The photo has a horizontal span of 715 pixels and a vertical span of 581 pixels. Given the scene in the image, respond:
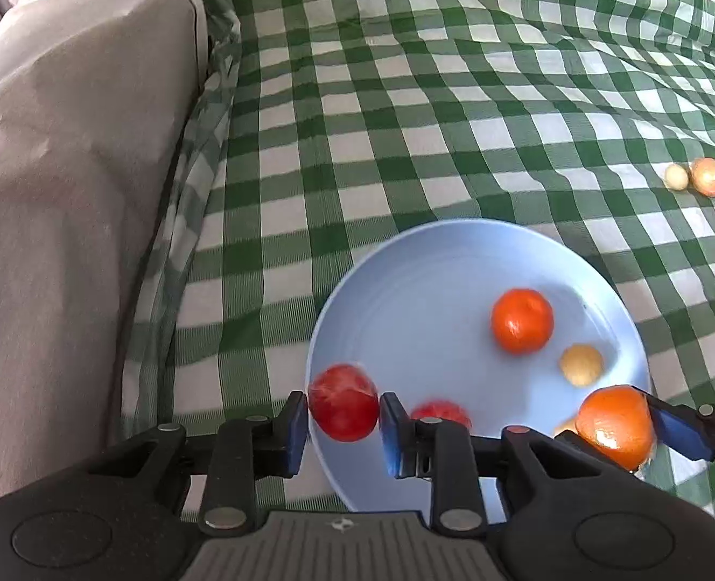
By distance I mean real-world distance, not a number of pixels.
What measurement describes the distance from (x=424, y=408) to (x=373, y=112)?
0.836 feet

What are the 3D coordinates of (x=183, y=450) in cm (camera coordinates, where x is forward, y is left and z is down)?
(8.4, 4.1, 3.8)

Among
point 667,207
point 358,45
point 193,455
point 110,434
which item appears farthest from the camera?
point 358,45

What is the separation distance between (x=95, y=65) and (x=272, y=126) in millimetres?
167

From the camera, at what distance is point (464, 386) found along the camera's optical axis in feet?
0.693

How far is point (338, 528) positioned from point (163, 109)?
296mm

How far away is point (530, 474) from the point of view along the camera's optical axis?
7.0 centimetres

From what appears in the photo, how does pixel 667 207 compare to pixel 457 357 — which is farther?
pixel 667 207

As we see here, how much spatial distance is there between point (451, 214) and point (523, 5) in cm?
36.7

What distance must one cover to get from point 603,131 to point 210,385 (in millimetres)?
392

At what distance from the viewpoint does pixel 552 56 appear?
0.359 metres

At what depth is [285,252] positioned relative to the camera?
10.35 inches

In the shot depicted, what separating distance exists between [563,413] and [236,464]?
19.1 centimetres

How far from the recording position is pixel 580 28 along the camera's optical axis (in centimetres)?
39.7

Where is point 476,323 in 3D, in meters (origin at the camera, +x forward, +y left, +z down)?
(0.227, -0.070, 0.019)

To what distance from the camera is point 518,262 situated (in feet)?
0.780

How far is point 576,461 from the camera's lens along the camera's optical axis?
2.96 inches

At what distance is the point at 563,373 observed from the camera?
0.204 meters

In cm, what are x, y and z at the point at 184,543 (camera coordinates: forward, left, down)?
(5.0, 2.7, 4.0)

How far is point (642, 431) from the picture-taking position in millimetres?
124

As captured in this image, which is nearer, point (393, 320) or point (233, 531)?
point (233, 531)

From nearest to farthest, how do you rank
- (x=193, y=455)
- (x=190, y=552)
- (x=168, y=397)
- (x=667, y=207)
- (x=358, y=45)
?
(x=190, y=552) < (x=193, y=455) < (x=168, y=397) < (x=667, y=207) < (x=358, y=45)

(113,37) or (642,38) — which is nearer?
(113,37)
